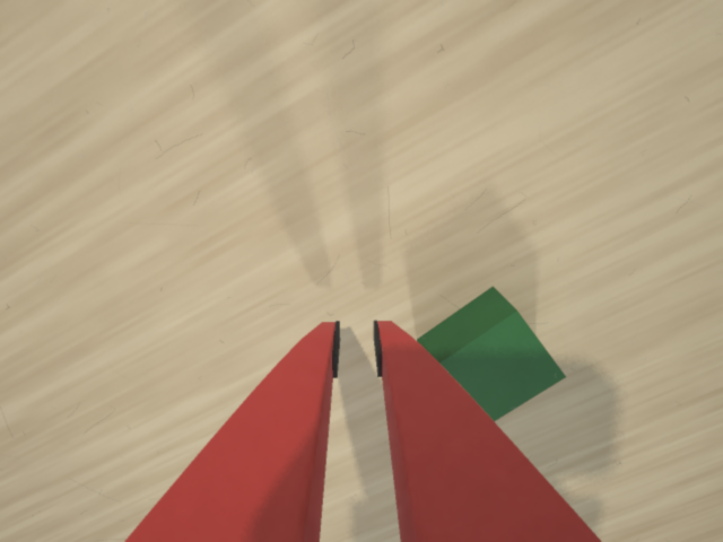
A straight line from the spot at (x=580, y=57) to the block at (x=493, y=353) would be 0.100 metres long.
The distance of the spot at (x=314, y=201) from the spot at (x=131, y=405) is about 0.118 metres.
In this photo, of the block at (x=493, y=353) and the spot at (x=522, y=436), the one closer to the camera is the block at (x=493, y=353).
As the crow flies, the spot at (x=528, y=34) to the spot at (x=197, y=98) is 0.109 metres.
